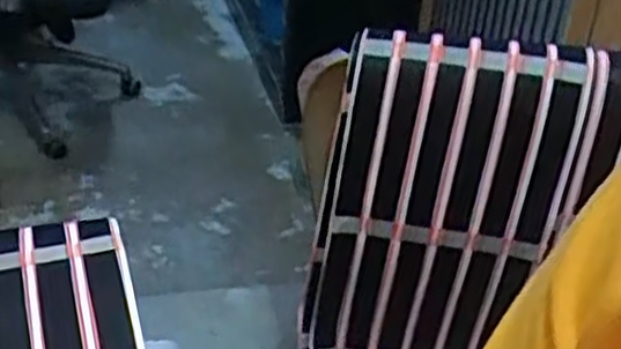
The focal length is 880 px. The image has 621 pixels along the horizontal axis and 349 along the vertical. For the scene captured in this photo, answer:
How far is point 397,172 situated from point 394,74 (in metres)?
0.095

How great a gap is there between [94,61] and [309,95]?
1.789 meters

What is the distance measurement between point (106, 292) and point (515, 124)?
0.423 meters

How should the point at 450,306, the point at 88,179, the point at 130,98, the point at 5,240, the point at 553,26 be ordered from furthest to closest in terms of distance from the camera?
the point at 130,98
the point at 88,179
the point at 553,26
the point at 450,306
the point at 5,240

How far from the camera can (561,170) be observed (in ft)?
2.835

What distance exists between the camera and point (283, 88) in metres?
2.434

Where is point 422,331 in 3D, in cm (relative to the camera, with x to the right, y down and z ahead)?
(12.1, 16.9, 95.7)

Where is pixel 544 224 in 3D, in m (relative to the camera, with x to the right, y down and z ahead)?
(0.227, 0.049, 0.878)

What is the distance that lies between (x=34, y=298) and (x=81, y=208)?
4.726 ft

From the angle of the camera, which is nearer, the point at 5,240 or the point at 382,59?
the point at 5,240

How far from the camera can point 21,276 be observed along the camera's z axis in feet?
2.134

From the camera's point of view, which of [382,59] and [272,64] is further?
[272,64]

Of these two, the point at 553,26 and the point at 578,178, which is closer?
the point at 578,178

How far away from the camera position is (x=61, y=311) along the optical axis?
2.186ft

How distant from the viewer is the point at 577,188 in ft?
2.854

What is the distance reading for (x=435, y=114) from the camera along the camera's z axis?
0.857 meters

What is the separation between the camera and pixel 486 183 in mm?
870

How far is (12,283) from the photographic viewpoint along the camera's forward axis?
0.650 metres

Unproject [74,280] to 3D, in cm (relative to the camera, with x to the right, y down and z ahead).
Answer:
(-17.7, 7.9, 64.9)

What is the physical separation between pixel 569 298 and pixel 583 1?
1.482 m

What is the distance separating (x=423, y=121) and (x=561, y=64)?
0.456 ft

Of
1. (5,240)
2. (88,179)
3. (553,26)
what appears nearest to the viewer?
(5,240)

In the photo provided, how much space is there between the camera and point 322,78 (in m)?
0.993
